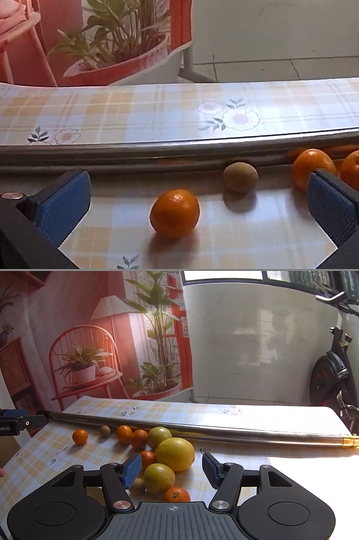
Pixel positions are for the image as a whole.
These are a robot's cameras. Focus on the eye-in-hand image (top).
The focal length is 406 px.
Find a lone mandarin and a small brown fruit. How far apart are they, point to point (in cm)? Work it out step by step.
Lone mandarin: pixel (173, 213), depth ≈ 28.1 cm
Small brown fruit: pixel (240, 177), depth ≈ 32.6 cm
Gap across the image ≈ 5.5 cm
Depth gap = 32.6 - 28.1 = 4.5 cm
Distance = √(gap across the image² + depth gap²) = √(5.5² + 4.5²) = 7.1 cm
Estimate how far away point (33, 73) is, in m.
0.874
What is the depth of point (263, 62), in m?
1.543
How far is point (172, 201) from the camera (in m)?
0.286
